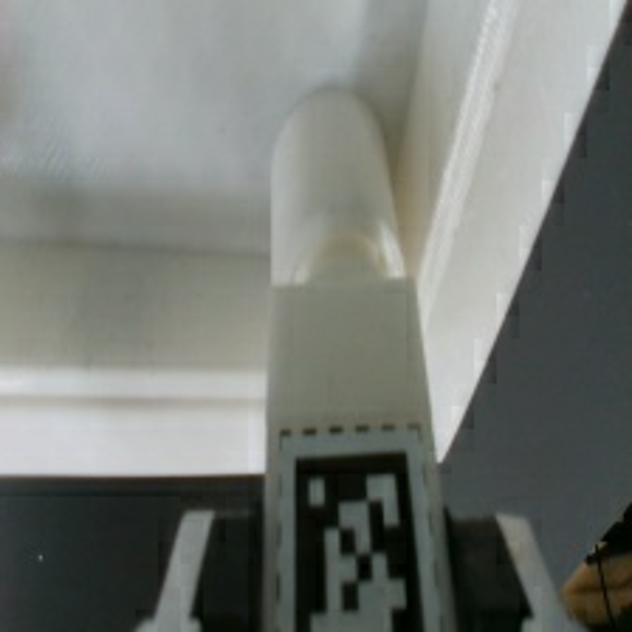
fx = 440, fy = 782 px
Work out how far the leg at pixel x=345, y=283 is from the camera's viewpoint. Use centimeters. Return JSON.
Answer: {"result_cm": 8.3}
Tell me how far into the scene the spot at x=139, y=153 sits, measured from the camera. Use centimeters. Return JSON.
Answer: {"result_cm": 11.9}
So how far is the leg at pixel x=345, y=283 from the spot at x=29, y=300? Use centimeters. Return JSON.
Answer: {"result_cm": 9.2}
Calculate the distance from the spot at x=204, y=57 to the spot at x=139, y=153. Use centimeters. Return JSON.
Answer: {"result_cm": 2.5}
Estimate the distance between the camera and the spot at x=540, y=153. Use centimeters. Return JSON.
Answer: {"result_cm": 9.7}
